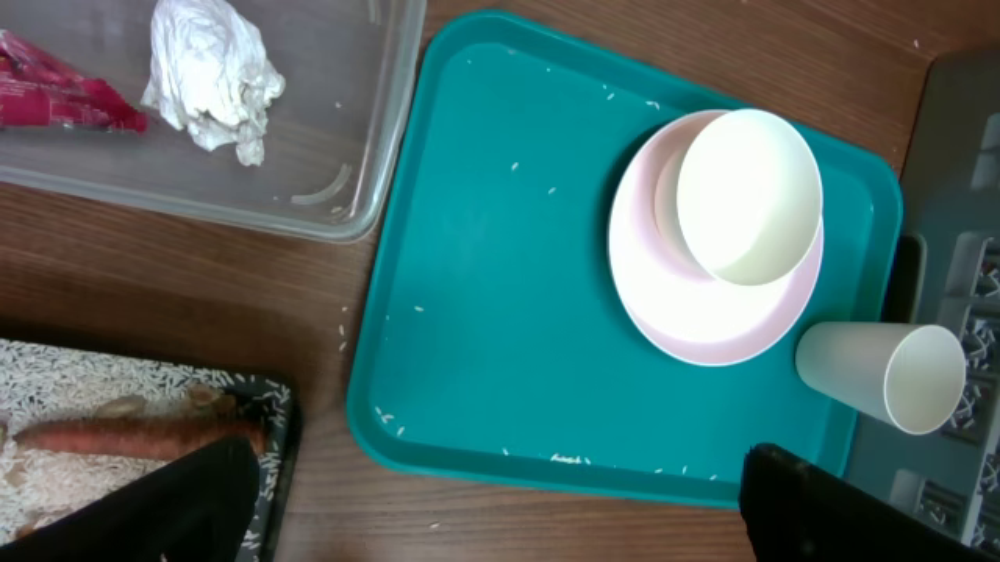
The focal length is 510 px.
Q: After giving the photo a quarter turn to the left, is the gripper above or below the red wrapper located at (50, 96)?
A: Above
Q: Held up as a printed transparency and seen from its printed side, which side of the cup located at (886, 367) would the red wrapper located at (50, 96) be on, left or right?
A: Left
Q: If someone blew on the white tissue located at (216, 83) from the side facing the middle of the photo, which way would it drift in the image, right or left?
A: Left
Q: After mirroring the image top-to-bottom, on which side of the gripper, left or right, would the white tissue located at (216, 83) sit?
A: Left
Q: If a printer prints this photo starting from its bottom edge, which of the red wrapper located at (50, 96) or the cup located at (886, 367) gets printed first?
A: The cup
